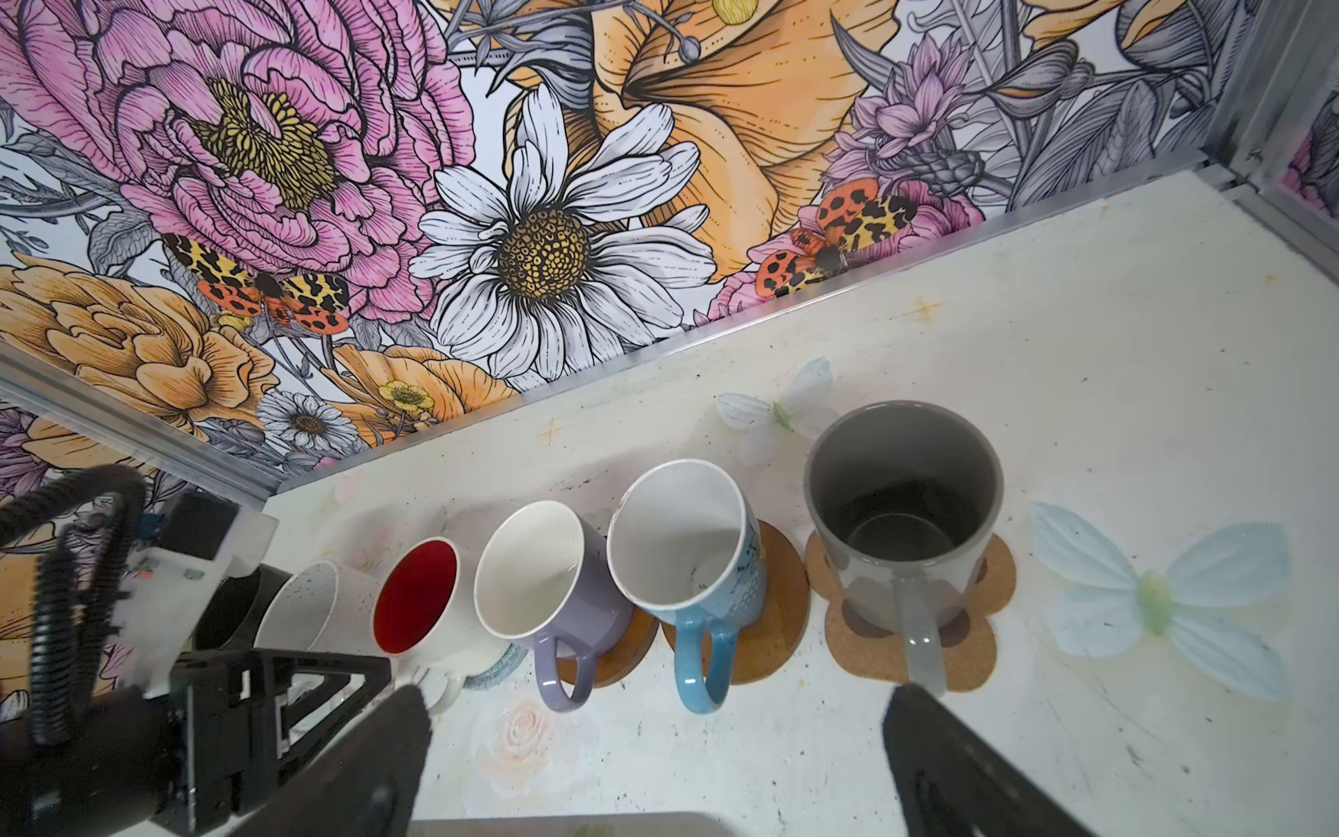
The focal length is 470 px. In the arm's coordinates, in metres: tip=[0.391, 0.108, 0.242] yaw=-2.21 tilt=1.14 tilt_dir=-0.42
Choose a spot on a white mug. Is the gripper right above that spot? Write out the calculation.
White mug: pixel (415, 597)
Where the gripper would land: (823, 771)
Gap right in the picture ≈ -0.291 m
Gap up in the picture ≈ 0.116 m
Picture right, in the arm's axes = (cos(yaw), sin(yaw)) = (cos(-2.21), sin(-2.21)) = (-0.597, -0.803)
Picture up, in the arm's axes = (-sin(yaw), cos(yaw)) = (0.803, -0.597)
Move = gap right * picture right + gap up * picture up = -0.291 * (-0.597, -0.803) + 0.116 * (0.803, -0.597) = (0.267, 0.164) m
Target = tip + move = (0.391, 0.108) + (0.267, 0.164) = (0.658, 0.272) m
Length of the move = sqrt(0.267^2 + 0.164^2) = 0.313 m
Lined up (within 0.02 m)? 0.313 >= 0.02, so no
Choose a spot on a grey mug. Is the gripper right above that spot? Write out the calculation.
Grey mug: pixel (904, 478)
Where the gripper would land: (823, 771)
Gap right in the picture ≈ 0.081 m
Gap up in the picture ≈ 0.127 m
Picture right, in the arm's axes = (cos(yaw), sin(yaw)) = (cos(-2.21), sin(-2.21)) = (-0.597, -0.803)
Picture up, in the arm's axes = (-sin(yaw), cos(yaw)) = (0.803, -0.597)
Move = gap right * picture right + gap up * picture up = 0.081 * (-0.597, -0.803) + 0.127 * (0.803, -0.597) = (0.054, -0.141) m
Target = tip + move = (0.391, 0.108) + (0.054, -0.141) = (0.445, -0.033) m
Length of the move = sqrt(0.054^2 + (-0.141)^2) = 0.151 m
Lined up (within 0.02 m)? 0.151 >= 0.02, so no
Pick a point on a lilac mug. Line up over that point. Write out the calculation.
Lilac mug: pixel (523, 597)
Where the gripper would land: (823, 771)
Gap right in the picture ≈ -0.182 m
Gap up in the picture ≈ 0.101 m
Picture right, in the arm's axes = (cos(yaw), sin(yaw)) = (cos(-2.21), sin(-2.21)) = (-0.597, -0.803)
Picture up, in the arm's axes = (-sin(yaw), cos(yaw)) = (0.803, -0.597)
Move = gap right * picture right + gap up * picture up = -0.182 * (-0.597, -0.803) + 0.101 * (0.803, -0.597) = (0.190, 0.086) m
Target = tip + move = (0.391, 0.108) + (0.190, 0.086) = (0.581, 0.194) m
Length of the move = sqrt(0.190^2 + 0.086^2) = 0.209 m
Lined up before moving (within 0.02 m)? 0.209 >= 0.02, so no
